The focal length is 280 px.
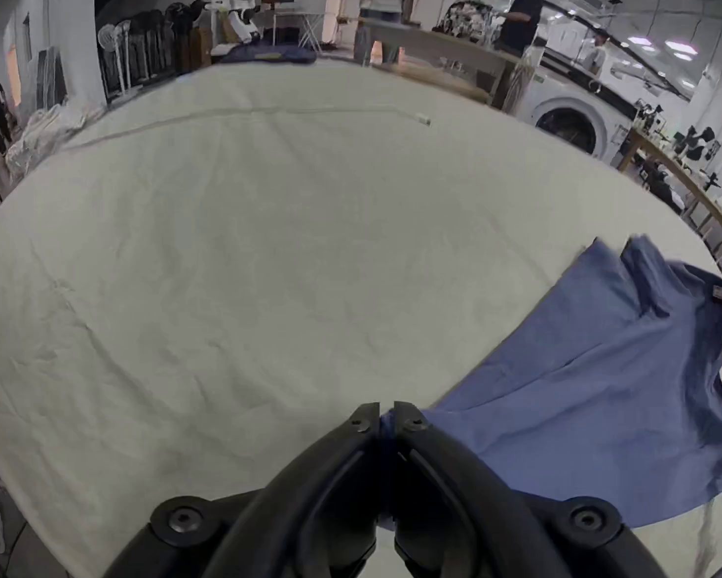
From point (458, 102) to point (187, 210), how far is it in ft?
2.347

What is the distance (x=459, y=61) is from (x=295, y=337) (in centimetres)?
154.6

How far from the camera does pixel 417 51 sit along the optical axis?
1080 millimetres

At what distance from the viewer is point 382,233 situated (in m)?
0.262

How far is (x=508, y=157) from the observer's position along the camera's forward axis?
435 millimetres

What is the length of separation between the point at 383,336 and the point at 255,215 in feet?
0.536

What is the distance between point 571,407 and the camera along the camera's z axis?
0.521 ft

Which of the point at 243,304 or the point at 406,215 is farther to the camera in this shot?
the point at 406,215

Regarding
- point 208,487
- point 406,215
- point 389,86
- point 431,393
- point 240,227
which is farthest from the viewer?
point 389,86

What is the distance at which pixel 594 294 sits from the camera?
0.255 meters

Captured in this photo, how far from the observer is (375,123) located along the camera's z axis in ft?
1.348

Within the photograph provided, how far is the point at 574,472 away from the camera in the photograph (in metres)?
0.134

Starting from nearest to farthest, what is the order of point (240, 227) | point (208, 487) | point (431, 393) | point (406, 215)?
point (208, 487), point (431, 393), point (240, 227), point (406, 215)

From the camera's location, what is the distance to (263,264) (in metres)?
0.223

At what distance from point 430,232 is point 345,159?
14.8 centimetres

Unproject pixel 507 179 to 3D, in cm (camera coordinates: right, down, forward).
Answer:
(22.6, -17.2, 37.8)

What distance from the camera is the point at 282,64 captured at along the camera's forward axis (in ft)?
2.002

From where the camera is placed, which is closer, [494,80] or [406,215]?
[406,215]

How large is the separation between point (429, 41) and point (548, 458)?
62.23 inches

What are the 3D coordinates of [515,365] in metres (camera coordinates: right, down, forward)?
(0.124, 0.063, 0.198)

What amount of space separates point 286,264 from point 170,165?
23.1cm

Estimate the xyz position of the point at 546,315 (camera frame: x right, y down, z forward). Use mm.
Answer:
(178, 27, 232)

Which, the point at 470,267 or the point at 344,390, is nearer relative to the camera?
the point at 344,390
